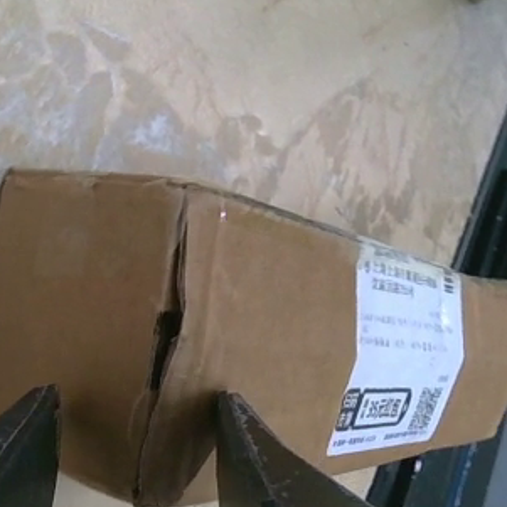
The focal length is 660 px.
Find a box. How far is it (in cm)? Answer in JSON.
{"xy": [144, 293], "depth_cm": 14.1}
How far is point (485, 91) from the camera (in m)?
0.512
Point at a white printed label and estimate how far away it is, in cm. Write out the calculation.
Location: (408, 298)
Endpoints: (389, 444), (418, 262)
Size in the image = √((418 - 389)² + (444 - 262)²) = 184 px
Actual size ≈ 6.1 cm
Depth = focal length × actual size / size in the image = 660 × 6.1 / 184 = 21.9 cm
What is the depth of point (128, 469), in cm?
14.2
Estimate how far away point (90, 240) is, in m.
0.153
